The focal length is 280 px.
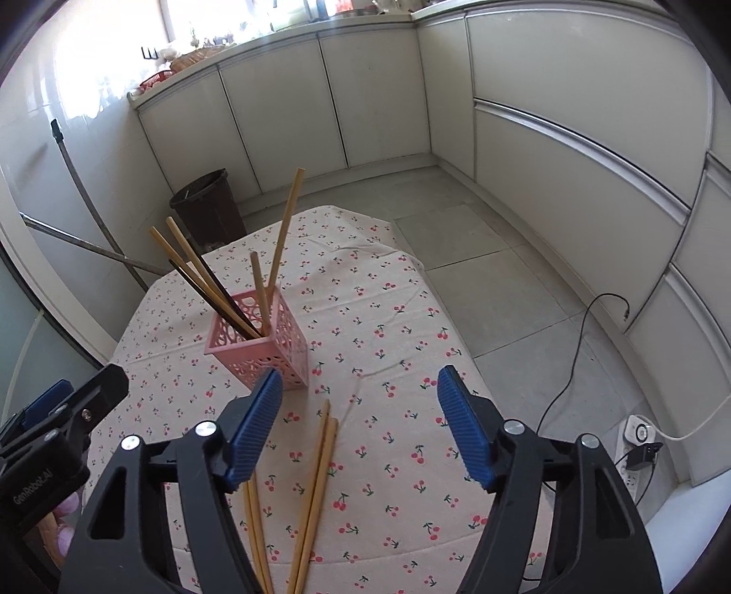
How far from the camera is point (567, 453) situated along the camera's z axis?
0.060 m

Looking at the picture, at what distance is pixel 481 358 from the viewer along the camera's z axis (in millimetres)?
563

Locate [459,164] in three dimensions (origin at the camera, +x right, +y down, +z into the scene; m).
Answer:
(0.389, -0.545, 0.970)

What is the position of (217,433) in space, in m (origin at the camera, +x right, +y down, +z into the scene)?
(-0.041, 0.038, 0.067)

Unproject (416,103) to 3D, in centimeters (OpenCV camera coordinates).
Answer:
(24.1, -86.3, 98.2)

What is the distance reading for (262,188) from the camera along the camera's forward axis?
1.139m

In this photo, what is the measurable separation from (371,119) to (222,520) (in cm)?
127.4

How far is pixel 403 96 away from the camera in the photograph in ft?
3.125

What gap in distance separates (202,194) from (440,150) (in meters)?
0.983

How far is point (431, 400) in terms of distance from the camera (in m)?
0.269

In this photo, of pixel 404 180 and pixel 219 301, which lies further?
pixel 404 180

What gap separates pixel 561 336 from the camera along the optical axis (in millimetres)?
546

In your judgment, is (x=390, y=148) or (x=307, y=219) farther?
(x=390, y=148)

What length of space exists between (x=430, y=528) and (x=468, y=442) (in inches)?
7.39

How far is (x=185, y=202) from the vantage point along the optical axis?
81.1 cm

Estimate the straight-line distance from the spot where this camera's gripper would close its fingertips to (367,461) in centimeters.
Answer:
15.9

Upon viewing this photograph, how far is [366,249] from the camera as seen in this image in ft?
1.468

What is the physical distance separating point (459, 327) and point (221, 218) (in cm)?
88.7

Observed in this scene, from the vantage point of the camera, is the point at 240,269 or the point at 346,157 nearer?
the point at 240,269

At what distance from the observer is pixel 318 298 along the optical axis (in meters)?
0.394

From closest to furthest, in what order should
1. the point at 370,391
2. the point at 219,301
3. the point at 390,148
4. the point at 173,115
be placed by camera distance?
the point at 219,301
the point at 370,391
the point at 173,115
the point at 390,148

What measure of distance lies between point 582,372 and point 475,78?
0.867 m

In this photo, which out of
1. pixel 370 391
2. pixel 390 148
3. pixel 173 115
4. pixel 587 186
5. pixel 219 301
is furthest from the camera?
pixel 390 148

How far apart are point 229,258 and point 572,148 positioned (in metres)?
0.765

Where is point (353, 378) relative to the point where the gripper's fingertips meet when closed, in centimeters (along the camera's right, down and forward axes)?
(-0.9, 4.7, 17.4)

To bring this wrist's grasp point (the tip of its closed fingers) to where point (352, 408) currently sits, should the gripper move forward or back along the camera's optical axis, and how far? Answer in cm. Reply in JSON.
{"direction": "forward", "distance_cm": 15.0}

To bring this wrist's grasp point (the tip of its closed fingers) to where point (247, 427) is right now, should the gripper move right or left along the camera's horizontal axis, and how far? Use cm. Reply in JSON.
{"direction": "left", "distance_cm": 3.6}
